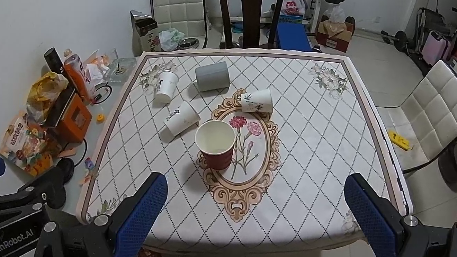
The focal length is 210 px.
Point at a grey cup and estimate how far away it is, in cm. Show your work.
Pixel: (213, 76)
Endpoints: (196, 79), (228, 74)
Span in pixels = √((228 - 196)² + (79 - 74)²) = 32 px
Physical span ≈ 9.9 cm
Depth = focal length × physical span / span in pixels = 210 × 9.9 / 32 = 65.0 cm
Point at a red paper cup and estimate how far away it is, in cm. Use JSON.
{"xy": [215, 136], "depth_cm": 45.4}
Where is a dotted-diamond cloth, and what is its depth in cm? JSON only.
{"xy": [323, 132], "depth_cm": 59.8}
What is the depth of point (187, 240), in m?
0.393
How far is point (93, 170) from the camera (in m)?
0.464
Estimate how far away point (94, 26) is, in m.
0.727
